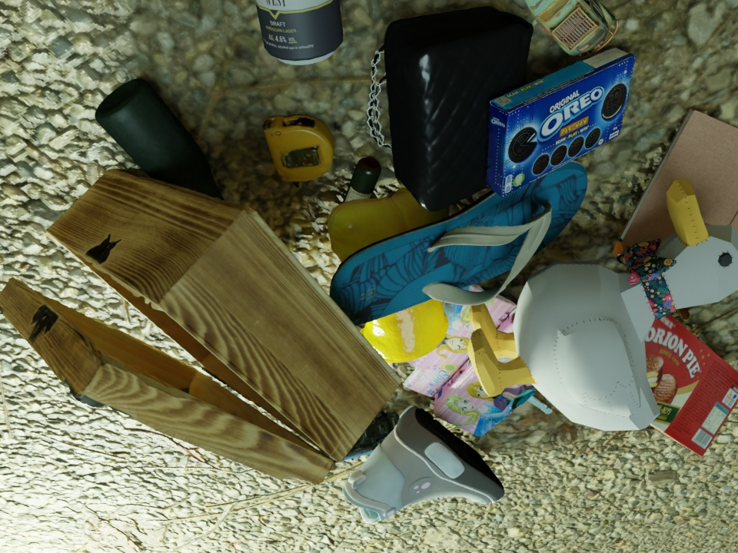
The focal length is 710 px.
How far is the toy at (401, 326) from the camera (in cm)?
71.7
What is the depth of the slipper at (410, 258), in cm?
65.3
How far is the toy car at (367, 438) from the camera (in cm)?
96.3
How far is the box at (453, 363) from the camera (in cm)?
84.6
